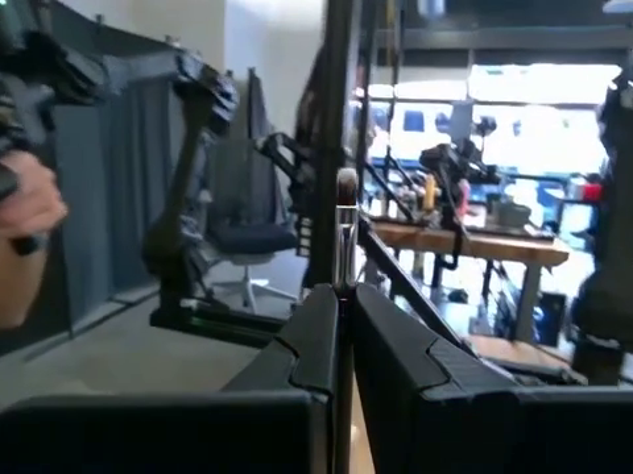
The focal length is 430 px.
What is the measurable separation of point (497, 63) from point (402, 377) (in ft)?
16.095

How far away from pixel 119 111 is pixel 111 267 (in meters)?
0.973

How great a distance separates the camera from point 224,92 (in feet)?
2.169

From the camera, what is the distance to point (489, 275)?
2594mm

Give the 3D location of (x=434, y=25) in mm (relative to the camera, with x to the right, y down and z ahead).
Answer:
(1195, -2146, 4330)

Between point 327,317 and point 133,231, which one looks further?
point 133,231

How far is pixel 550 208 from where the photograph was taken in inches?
153.43

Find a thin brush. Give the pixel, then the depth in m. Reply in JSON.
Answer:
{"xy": [344, 237], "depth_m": 0.102}

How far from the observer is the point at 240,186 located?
9.283 ft

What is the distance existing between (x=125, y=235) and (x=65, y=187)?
0.620 meters

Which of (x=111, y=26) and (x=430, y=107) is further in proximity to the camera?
(x=430, y=107)

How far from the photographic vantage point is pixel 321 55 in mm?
530

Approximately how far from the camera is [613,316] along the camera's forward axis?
0.491m

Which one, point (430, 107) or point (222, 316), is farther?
point (430, 107)

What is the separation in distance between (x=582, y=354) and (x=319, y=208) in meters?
0.375

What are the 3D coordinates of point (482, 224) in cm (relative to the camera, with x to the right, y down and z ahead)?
(66.2, -5.1, 172.8)

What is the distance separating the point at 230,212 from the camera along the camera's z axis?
2.819m

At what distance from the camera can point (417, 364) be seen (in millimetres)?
67
